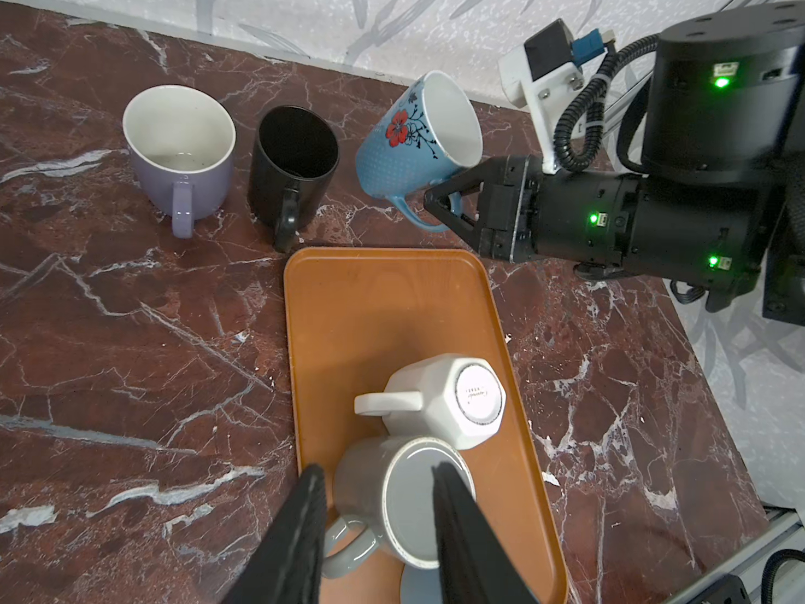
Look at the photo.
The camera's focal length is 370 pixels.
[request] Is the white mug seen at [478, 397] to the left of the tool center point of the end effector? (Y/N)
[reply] N
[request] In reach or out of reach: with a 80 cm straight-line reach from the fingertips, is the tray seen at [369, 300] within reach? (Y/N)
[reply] Y
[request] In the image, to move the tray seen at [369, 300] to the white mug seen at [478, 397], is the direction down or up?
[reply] down
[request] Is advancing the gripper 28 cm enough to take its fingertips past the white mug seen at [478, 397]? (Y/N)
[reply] Y
